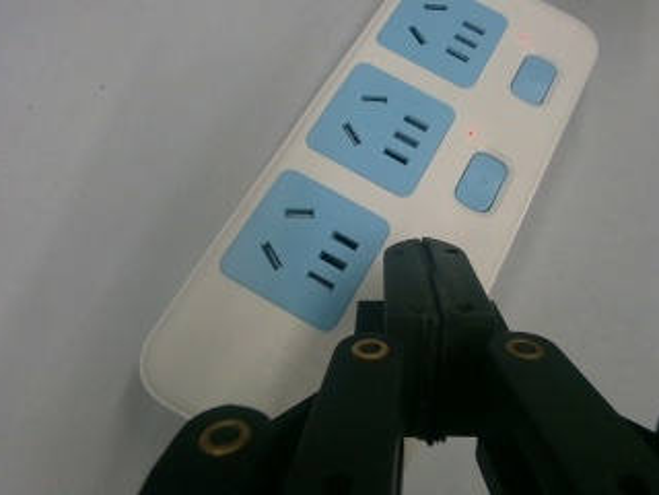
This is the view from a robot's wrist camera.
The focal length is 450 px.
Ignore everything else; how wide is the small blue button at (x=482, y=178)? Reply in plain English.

Side to side, the width of the small blue button at (x=482, y=178) is about 1.1cm.

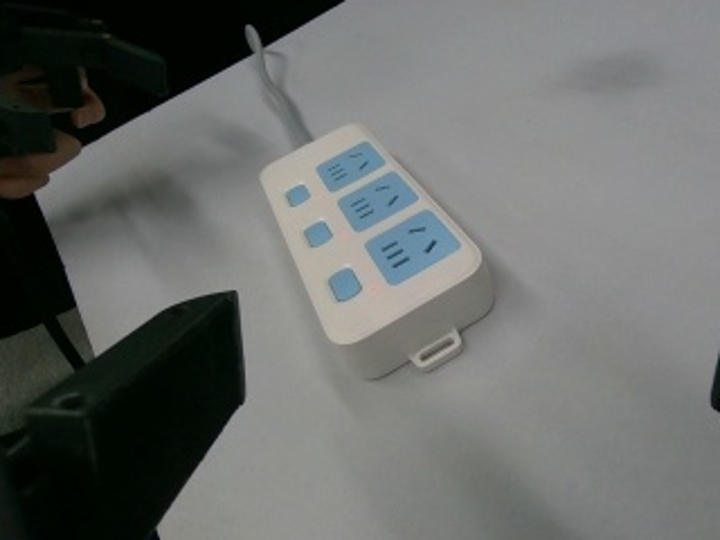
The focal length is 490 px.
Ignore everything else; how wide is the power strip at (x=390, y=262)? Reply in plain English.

Side to side, the width of the power strip at (x=390, y=262) is about 6.8cm.

